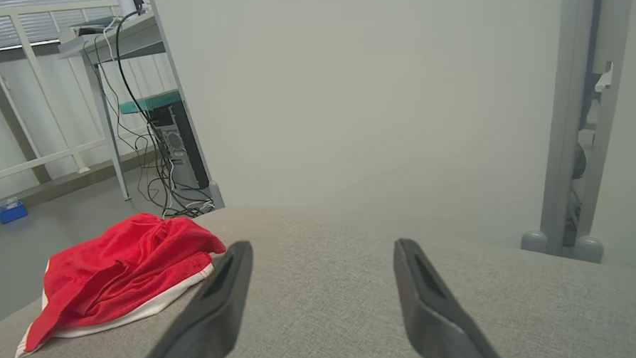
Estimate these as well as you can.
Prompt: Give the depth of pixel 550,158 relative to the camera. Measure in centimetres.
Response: ~52.7 cm.

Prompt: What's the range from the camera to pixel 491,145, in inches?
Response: ~22.5 in.

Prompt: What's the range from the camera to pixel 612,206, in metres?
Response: ~0.501 m.

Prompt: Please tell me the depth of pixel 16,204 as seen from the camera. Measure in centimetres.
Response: ~187.2 cm.

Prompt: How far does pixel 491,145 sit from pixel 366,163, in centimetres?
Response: ~24.6 cm.

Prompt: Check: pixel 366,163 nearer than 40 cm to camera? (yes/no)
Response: No.

